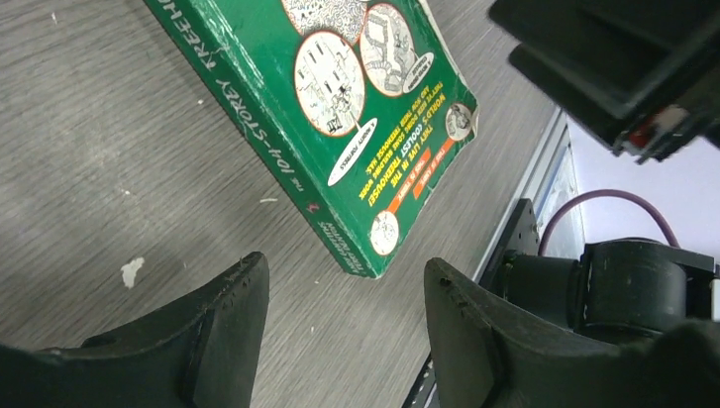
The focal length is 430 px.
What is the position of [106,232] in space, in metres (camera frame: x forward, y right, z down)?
(0.137, -0.083, 0.009)

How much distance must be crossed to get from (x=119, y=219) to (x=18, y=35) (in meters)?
0.059

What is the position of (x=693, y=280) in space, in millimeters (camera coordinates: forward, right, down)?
(309, 240, 55)

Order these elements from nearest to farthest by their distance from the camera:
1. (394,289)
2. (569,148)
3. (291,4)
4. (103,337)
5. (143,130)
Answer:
(103,337) → (143,130) → (291,4) → (394,289) → (569,148)

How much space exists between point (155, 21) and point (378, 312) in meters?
0.188

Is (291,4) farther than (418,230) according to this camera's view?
No

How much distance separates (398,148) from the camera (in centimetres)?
22.5

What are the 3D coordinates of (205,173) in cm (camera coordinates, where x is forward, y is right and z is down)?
(16.5, -6.0, -1.2)

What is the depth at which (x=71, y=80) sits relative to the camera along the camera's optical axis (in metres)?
0.129

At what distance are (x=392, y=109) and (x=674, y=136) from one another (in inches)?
4.71

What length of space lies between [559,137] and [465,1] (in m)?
0.291

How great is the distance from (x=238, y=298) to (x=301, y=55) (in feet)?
0.348

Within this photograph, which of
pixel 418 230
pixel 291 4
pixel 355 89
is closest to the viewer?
pixel 291 4

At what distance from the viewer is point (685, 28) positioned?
0.156 m

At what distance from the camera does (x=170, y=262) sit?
0.507 ft

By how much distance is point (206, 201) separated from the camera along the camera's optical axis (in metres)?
0.166

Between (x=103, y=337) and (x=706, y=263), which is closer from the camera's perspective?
(x=103, y=337)

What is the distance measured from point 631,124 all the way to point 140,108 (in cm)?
20.7

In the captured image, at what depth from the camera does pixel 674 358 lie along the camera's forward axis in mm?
38

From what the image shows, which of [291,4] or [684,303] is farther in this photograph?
[684,303]

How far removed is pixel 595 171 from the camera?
62.2cm

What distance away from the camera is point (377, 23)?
0.676 ft

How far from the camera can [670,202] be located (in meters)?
0.592
